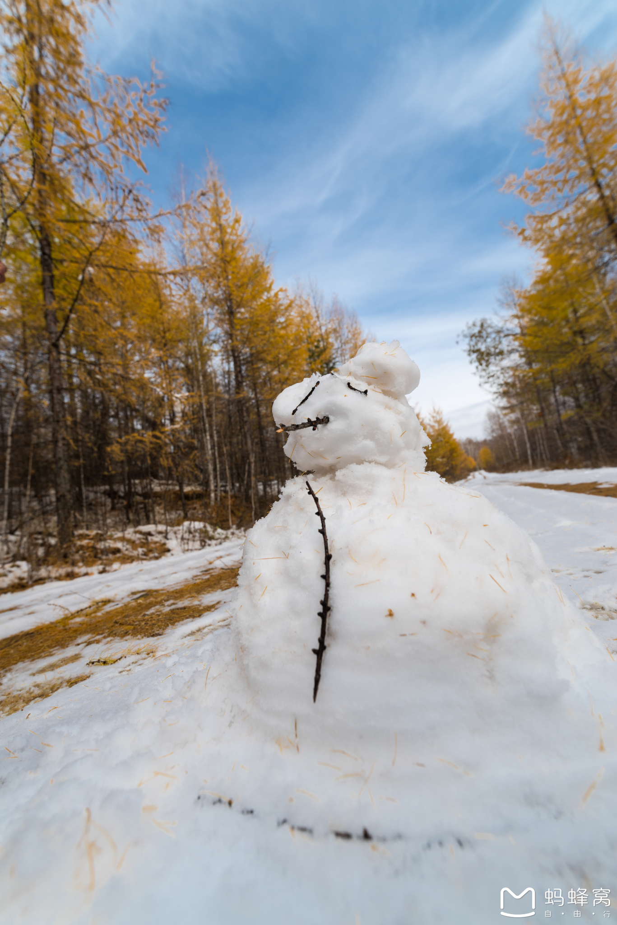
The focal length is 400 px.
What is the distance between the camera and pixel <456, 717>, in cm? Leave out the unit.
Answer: 38.8
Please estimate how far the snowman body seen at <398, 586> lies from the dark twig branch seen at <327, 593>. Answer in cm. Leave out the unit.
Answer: 8.0
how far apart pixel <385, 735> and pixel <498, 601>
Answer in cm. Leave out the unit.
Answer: 17.8
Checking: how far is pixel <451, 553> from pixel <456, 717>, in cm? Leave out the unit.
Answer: 16.0
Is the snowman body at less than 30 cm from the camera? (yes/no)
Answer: No
